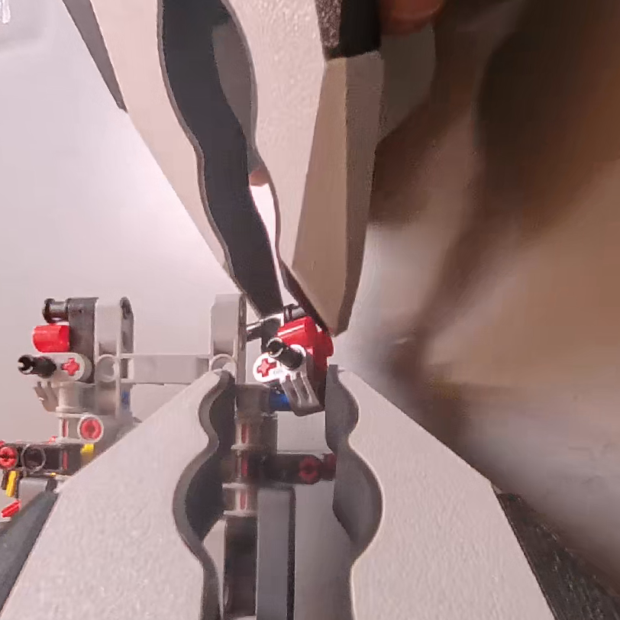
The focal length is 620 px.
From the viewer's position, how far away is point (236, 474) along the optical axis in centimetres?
13.9

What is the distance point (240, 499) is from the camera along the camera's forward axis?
138 mm

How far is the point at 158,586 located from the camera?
0.235 ft

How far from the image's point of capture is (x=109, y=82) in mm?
165

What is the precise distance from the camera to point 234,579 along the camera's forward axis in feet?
0.442
